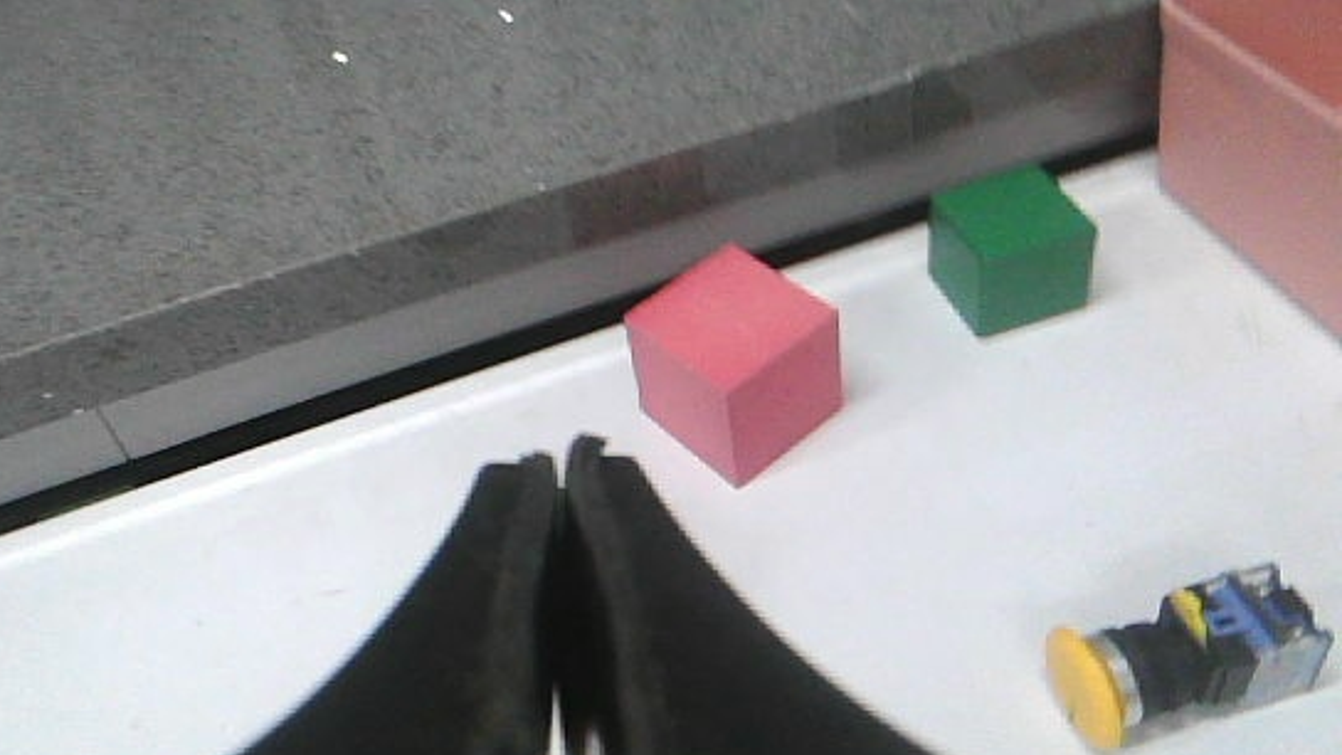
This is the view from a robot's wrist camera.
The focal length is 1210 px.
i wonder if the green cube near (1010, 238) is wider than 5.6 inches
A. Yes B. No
B

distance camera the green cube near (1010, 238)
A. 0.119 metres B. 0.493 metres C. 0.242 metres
B

